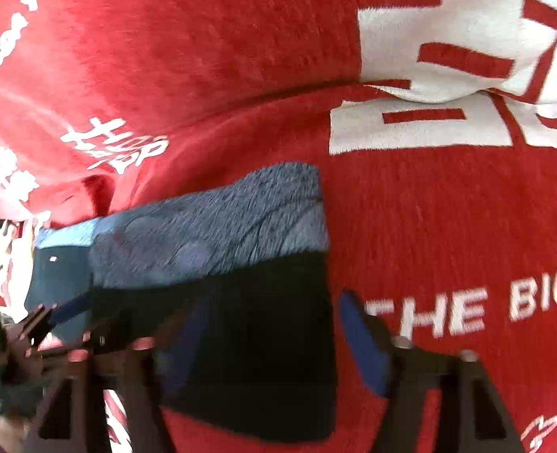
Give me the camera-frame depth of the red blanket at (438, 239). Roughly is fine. 13 centimetres, roughly.
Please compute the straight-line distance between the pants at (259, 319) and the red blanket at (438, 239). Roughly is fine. Roughly 12 centimetres.
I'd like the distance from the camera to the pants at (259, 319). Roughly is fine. Approximately 12 centimetres.
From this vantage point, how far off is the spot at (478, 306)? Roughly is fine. About 11 centimetres.
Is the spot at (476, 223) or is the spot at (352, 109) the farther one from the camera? The spot at (352, 109).
